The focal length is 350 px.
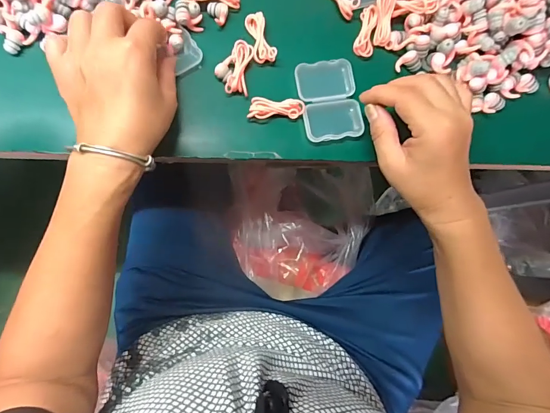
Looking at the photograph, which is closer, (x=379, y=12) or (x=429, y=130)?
(x=429, y=130)

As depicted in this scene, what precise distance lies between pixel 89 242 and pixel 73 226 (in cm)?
1.7

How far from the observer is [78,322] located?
244 mm

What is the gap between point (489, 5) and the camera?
34.7 centimetres

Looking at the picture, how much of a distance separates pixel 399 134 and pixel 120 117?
0.725 ft

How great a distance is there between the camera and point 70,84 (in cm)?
23.4

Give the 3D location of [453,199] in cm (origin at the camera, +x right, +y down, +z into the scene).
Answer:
(13.9, -0.5, 29.3)

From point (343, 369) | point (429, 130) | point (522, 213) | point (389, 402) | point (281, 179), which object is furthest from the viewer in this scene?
point (522, 213)

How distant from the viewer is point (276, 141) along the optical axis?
32.9 cm

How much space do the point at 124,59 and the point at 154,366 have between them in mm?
275

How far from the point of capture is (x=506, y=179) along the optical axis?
97.2 cm

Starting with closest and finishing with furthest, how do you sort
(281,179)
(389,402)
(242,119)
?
(242,119) → (389,402) → (281,179)

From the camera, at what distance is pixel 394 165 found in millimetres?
297

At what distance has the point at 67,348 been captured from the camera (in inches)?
9.46

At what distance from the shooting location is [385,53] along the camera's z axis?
36.2cm

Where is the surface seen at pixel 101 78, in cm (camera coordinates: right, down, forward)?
(-11.9, -8.7, 22.9)

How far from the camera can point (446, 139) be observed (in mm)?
269

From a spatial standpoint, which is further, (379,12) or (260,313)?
(260,313)

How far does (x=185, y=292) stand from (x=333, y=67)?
0.306 meters

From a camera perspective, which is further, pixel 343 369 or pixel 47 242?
pixel 343 369

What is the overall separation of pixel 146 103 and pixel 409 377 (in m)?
0.454

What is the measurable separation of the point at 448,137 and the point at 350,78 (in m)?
0.119

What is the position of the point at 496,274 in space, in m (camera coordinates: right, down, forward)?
(0.180, 0.056, 0.308)
